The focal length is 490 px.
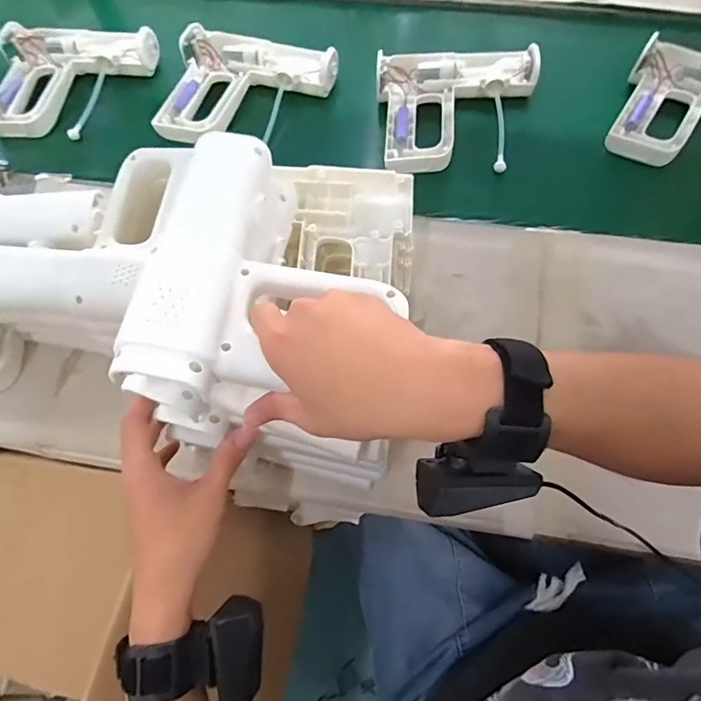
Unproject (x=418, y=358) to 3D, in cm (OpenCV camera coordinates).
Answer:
(3.4, 0.4, 24.5)

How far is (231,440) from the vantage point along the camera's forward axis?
0.378 meters

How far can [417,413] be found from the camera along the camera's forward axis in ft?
0.805

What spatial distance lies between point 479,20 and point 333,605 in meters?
1.109

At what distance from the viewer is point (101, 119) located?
2.351ft

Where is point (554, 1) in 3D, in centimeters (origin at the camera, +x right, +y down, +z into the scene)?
(30.7, -52.3, 74.1)

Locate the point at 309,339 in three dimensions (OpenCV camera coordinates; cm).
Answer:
(-2.1, -0.6, 25.9)

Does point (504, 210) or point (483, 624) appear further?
point (504, 210)

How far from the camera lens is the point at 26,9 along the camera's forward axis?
91.7 cm

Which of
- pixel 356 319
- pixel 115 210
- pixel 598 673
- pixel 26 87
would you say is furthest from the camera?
pixel 26 87

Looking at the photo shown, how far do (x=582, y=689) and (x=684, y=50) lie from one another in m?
0.773

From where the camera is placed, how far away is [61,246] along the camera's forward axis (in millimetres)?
492

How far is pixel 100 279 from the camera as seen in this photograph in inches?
18.42

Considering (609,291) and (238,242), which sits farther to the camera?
(609,291)

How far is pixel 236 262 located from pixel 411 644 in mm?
475

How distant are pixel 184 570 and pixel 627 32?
86.4 cm

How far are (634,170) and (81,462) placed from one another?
74.9 cm

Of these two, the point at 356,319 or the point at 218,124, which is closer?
the point at 356,319

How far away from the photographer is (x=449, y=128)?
632 mm

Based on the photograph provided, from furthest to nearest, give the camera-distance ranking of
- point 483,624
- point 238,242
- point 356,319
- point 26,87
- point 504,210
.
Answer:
point 26,87, point 504,210, point 483,624, point 238,242, point 356,319

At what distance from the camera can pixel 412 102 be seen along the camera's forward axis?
0.657m

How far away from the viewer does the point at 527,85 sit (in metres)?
0.660

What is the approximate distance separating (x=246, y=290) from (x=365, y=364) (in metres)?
0.123
